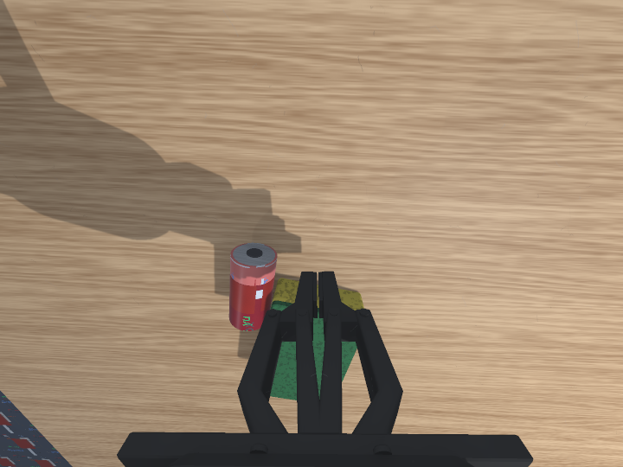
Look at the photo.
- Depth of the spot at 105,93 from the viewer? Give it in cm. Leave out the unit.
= 13.5
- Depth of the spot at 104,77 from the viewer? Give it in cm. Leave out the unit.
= 13.2
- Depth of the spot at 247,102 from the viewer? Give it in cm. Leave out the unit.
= 13.5
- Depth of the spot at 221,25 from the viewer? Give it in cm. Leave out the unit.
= 12.0
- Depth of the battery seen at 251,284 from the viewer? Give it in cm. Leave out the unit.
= 15.4
